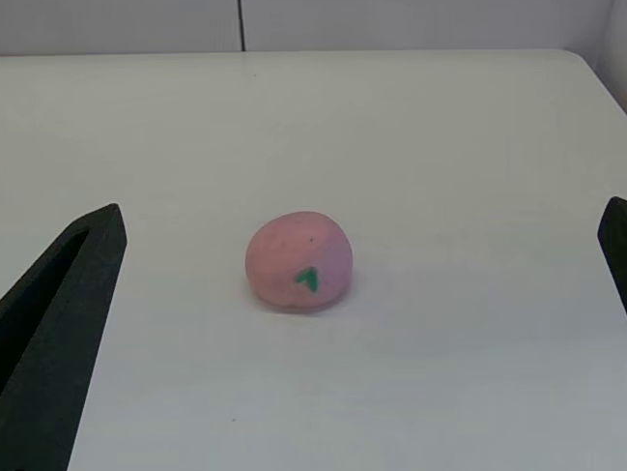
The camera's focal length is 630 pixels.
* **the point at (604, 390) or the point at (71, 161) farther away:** the point at (71, 161)
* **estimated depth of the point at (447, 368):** 39 cm
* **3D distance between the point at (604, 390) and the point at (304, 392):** 18 cm
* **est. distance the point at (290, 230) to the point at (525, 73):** 43 cm
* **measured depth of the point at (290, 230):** 41 cm
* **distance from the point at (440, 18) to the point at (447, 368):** 45 cm
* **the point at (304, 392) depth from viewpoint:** 37 cm
